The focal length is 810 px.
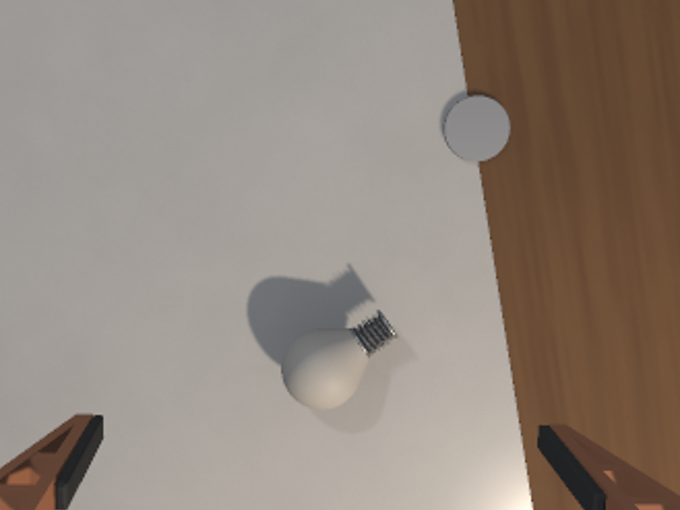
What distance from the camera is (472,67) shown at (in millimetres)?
279

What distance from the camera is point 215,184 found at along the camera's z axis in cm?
28.0

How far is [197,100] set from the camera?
0.275 m

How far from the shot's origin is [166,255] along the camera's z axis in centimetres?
28.3

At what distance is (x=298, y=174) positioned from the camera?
0.281 metres

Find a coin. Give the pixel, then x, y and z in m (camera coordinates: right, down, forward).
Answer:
(476, 129), at (0.046, -0.044, 0.281)

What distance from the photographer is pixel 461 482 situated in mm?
302

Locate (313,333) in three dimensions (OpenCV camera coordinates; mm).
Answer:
(-9, 26, 274)

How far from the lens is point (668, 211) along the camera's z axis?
29.2 cm

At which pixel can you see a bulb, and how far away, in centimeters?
[331,362], 26.6 centimeters

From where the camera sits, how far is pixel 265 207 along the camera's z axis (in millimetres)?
282
